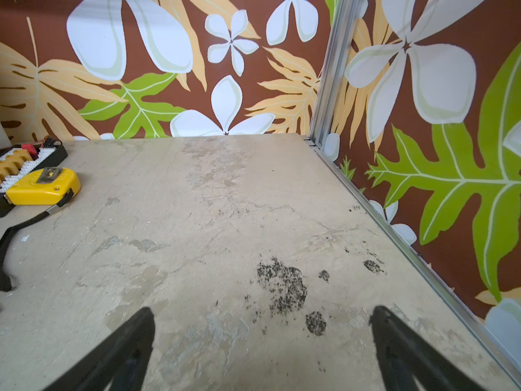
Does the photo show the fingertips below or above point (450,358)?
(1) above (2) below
1
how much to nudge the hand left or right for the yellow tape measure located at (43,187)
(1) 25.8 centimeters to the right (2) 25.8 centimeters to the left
2
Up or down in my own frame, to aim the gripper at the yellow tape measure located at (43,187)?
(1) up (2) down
2
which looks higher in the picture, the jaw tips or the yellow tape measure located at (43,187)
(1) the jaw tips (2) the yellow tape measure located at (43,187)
2
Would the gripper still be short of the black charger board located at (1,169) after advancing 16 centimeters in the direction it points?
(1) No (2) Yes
2
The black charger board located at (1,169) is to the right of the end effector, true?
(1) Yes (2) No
2
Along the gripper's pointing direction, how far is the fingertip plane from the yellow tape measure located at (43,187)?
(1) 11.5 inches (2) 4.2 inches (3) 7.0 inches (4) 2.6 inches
3
